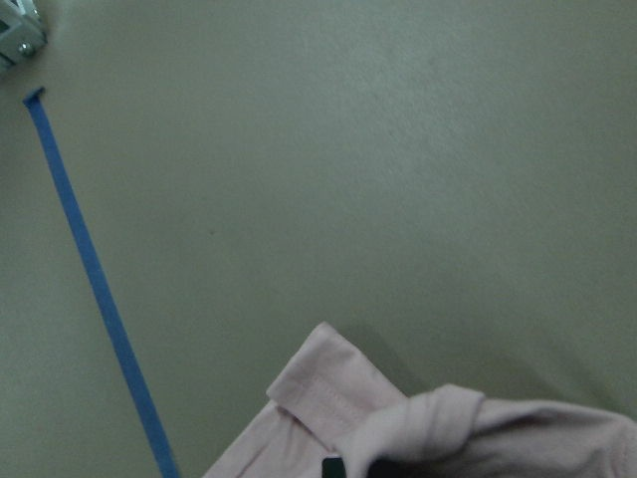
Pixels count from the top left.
Estimate the distance from the camera to the surface at (560, 54). Answer in a sentence.
Answer:
The camera sees the surface at (560, 54) at a depth of 234 millimetres.
Estimate the distance from the camera to the surface at (164, 163). Answer in a sentence.
Answer:
The camera sees the surface at (164, 163) at a depth of 277 millimetres.
Estimate the distance from the camera to the surface at (149, 29). Answer in a sentence.
Answer:
The camera sees the surface at (149, 29) at a depth of 308 millimetres.
Estimate the distance from the camera to the surface at (175, 103). Answer in a sentence.
Answer:
The camera sees the surface at (175, 103) at a depth of 287 millimetres.
Estimate the distance from the camera to the surface at (56, 258). Answer in a sentence.
Answer:
The camera sees the surface at (56, 258) at a depth of 278 millimetres.
Estimate the distance from the camera to the surface at (182, 138). Answer in a sentence.
Answer:
The camera sees the surface at (182, 138) at a depth of 278 millimetres.
Quick one: depth of the surface at (277, 318)? Answer in a sentence.
Answer:
The distance between the lens and the surface at (277, 318) is 234 millimetres.
How far is the surface at (164, 163) from the surface at (149, 29)? Answer in a sentence.
Answer:
The distance of the surface at (164, 163) from the surface at (149, 29) is about 103 millimetres.
